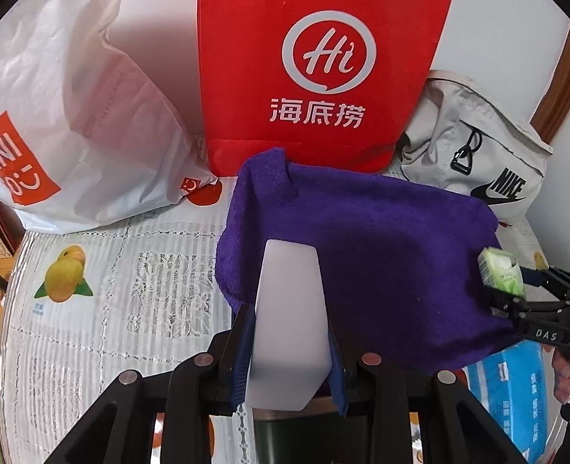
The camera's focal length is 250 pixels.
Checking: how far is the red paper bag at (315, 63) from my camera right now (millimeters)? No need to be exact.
188 millimetres.
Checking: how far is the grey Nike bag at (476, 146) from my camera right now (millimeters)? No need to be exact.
248 millimetres.
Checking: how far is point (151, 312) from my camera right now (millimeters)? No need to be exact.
188 millimetres.
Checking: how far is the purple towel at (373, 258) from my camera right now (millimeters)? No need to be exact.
246 millimetres.
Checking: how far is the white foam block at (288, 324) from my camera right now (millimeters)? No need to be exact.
98 millimetres.
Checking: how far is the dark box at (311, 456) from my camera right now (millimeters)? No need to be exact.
95 millimetres.
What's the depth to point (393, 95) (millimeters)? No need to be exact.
219 millimetres.
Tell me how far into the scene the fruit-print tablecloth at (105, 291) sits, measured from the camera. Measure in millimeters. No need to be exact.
189 millimetres.
